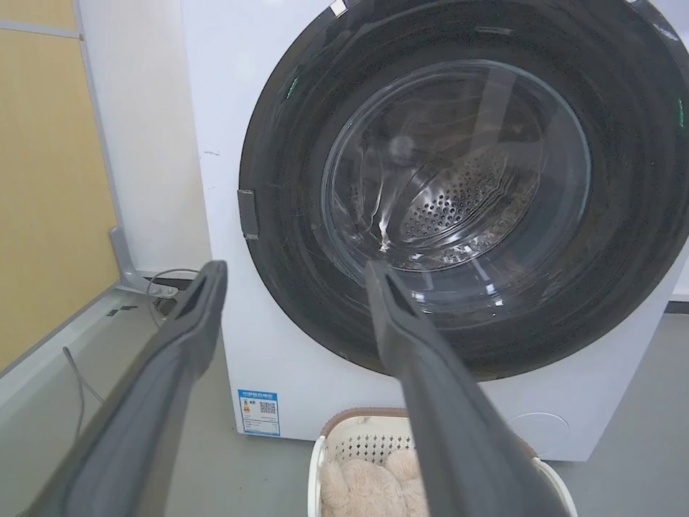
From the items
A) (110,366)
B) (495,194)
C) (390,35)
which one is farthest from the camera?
(110,366)

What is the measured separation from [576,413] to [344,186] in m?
0.50

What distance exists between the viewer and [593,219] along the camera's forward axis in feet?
1.36

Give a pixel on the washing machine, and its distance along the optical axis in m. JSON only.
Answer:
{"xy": [220, 107], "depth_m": 0.387}

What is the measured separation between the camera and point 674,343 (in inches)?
37.26

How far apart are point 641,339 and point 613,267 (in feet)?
0.54

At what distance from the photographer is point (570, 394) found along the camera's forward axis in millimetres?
554

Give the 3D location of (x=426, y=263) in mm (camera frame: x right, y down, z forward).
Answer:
(114, 7, 514)

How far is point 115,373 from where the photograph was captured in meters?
0.79

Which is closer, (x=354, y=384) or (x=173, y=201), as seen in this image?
(x=354, y=384)

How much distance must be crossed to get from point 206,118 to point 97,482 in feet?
1.37

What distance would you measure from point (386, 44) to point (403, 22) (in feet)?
0.08

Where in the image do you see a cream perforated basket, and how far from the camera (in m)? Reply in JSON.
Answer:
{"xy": [324, 452], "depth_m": 0.494}

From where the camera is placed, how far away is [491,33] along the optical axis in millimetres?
332

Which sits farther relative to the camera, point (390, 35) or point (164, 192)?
point (164, 192)

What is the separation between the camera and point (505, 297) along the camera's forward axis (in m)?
0.48

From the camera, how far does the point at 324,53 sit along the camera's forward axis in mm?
340

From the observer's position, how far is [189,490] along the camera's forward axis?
1.864ft

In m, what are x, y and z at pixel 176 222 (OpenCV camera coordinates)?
(-0.519, -0.111, 1.033)
